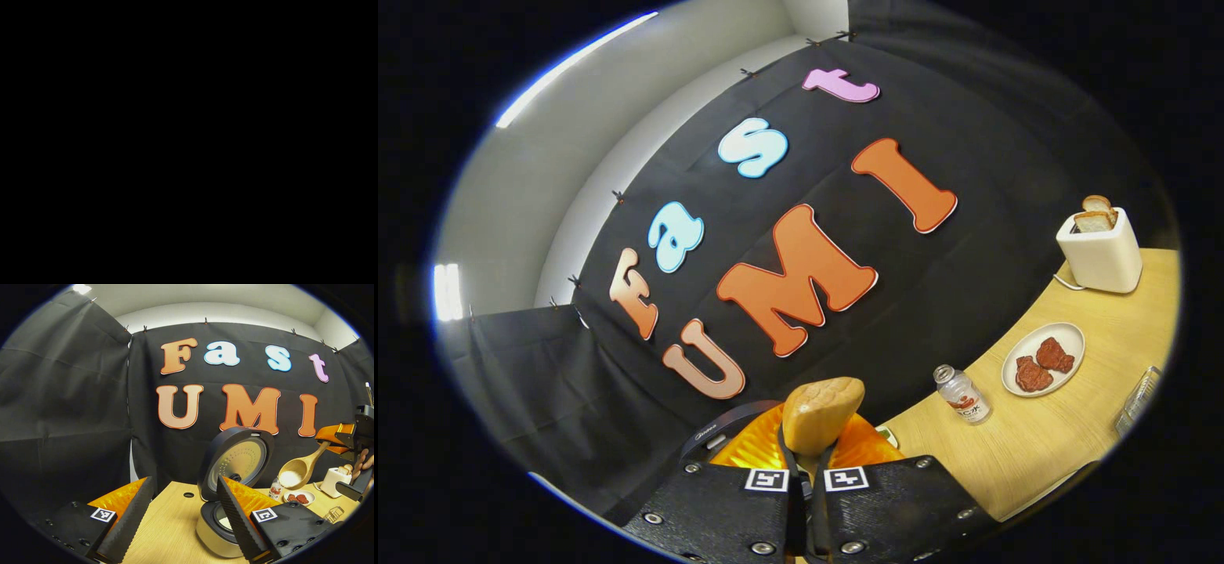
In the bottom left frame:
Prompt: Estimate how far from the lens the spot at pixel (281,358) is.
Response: 0.635 metres

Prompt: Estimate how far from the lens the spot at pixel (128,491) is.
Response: 0.103 metres

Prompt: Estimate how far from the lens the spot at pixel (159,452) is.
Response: 0.928 metres

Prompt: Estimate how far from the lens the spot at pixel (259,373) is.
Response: 0.682 metres

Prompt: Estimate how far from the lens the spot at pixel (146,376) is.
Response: 0.902 metres

